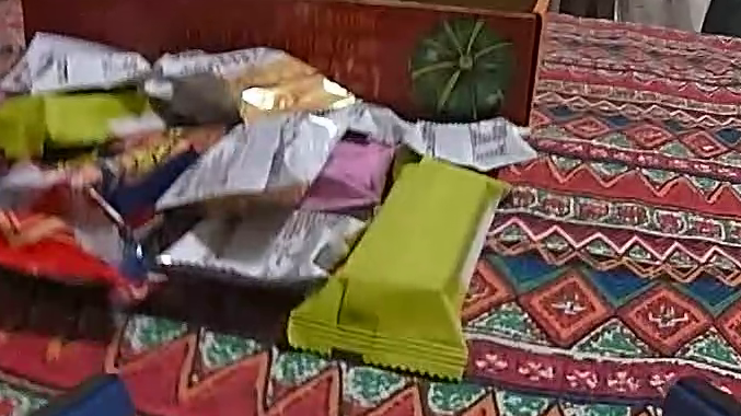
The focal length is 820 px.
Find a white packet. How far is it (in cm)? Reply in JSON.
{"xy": [267, 247], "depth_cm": 27.1}
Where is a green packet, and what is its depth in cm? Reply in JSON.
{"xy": [389, 307], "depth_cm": 24.9}
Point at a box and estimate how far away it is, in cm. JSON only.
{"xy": [438, 39], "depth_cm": 42.5}
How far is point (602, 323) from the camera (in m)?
0.271
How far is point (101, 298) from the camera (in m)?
0.268
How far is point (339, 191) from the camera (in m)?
0.324
